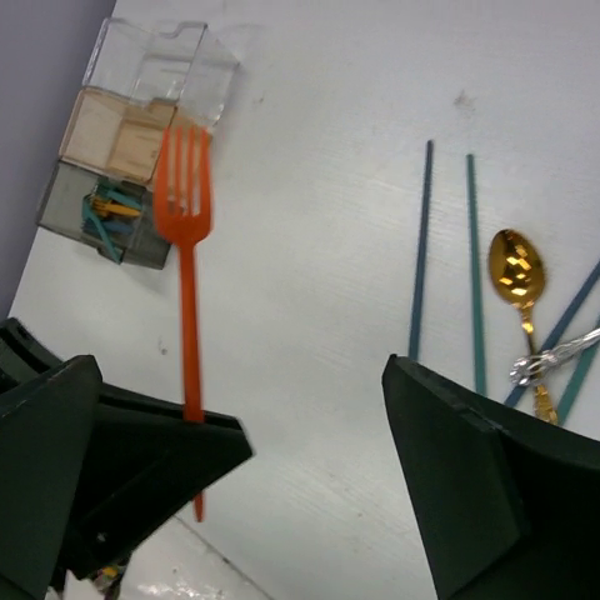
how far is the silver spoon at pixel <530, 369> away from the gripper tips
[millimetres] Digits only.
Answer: 271
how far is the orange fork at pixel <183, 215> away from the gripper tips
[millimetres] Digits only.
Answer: 68
